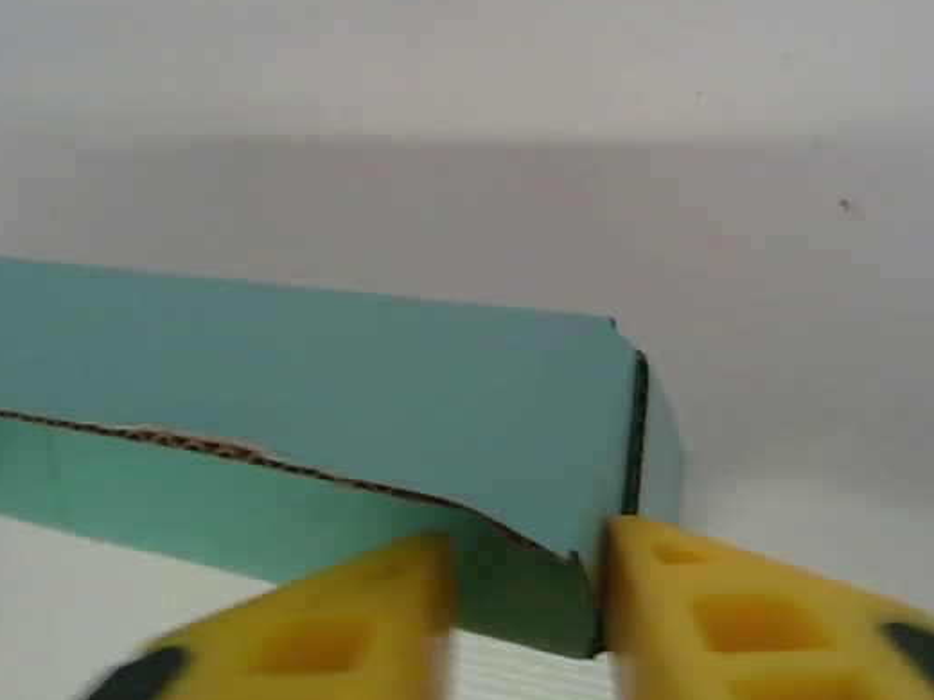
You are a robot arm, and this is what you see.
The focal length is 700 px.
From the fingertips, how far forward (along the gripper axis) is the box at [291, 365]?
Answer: 1.8 cm
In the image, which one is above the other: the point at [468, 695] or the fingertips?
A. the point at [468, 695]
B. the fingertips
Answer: B. the fingertips
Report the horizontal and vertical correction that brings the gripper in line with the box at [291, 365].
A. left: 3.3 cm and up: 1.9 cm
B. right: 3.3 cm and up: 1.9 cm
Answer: A. left: 3.3 cm and up: 1.9 cm
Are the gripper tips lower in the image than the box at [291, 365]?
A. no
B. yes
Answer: B. yes
